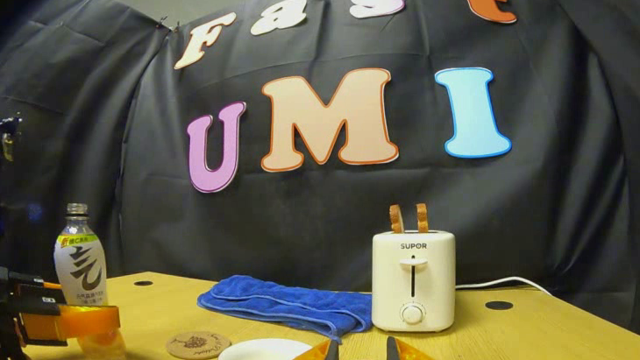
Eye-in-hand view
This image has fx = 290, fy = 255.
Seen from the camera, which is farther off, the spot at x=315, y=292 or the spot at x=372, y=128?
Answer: spot at x=372, y=128
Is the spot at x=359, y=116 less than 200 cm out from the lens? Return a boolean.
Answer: true
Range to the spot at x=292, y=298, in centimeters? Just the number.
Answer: 49
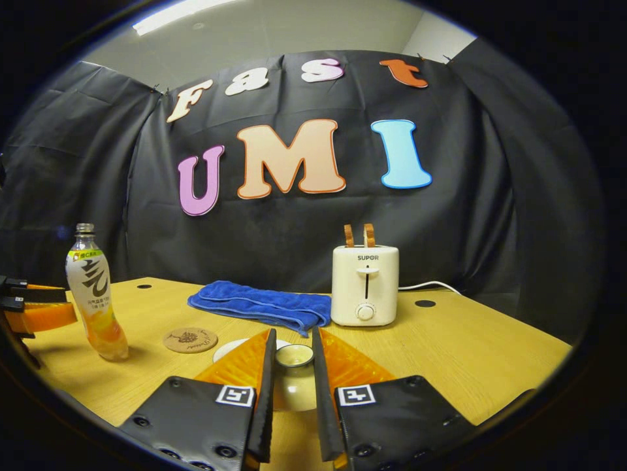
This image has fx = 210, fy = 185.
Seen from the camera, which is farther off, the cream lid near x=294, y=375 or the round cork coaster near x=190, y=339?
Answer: round cork coaster
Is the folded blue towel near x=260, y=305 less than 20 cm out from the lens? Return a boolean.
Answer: false
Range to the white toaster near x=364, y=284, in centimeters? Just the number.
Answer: 38
